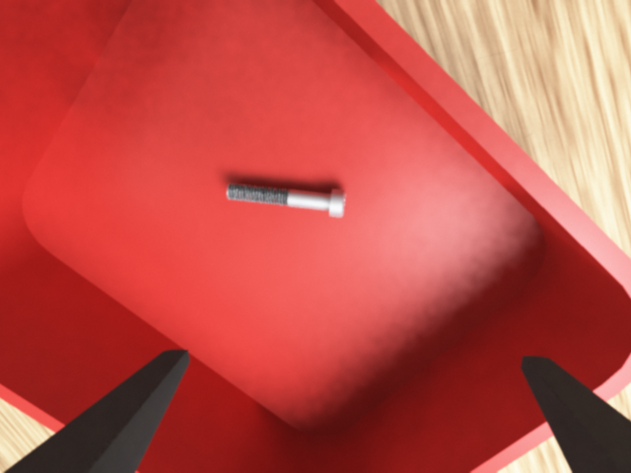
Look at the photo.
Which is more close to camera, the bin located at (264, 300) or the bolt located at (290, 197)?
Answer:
bolt
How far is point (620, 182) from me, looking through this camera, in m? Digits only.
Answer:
0.170
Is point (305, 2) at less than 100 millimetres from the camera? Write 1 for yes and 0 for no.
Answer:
0
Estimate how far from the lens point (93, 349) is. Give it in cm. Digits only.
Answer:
19.1
